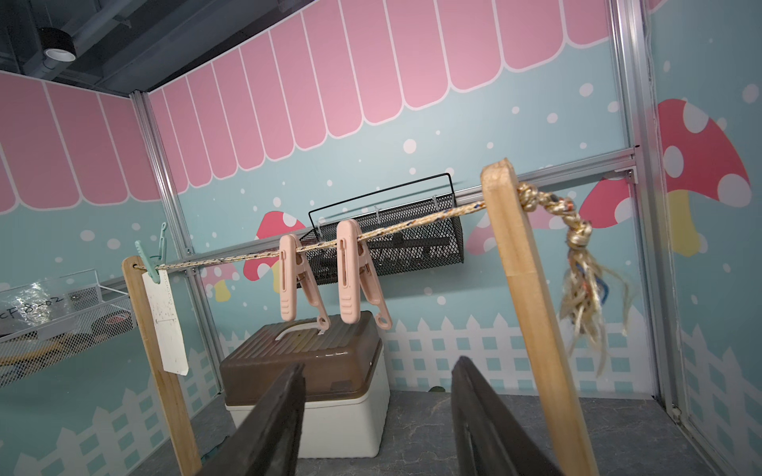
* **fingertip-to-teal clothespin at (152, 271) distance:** 404 millimeters
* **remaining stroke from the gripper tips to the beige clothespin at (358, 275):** 74 millimeters
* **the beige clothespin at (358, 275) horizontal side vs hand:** Left
